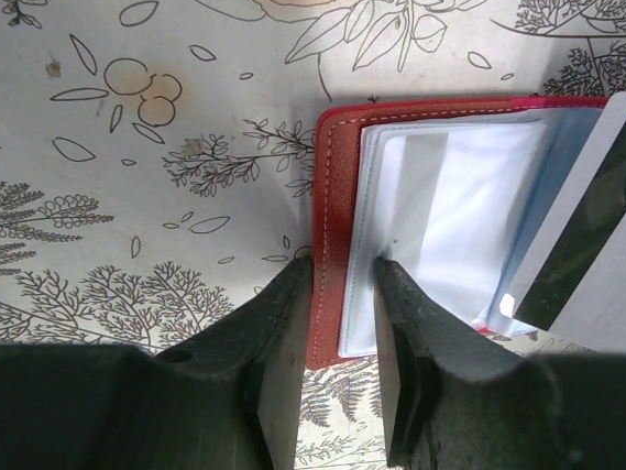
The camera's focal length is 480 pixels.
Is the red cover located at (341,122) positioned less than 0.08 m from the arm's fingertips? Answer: Yes
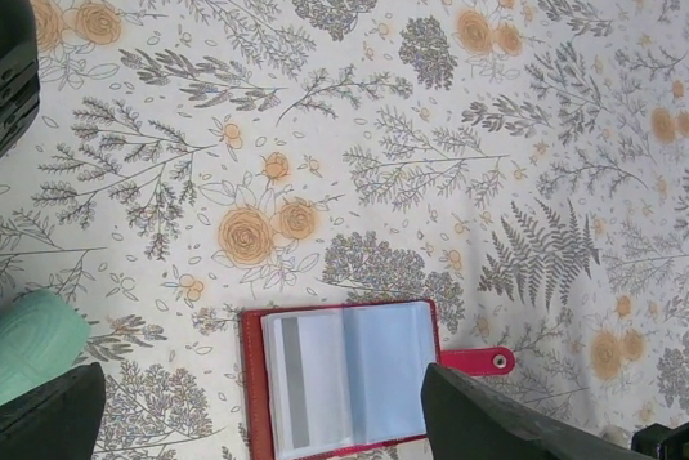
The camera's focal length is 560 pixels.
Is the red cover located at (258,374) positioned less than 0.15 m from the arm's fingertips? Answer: No
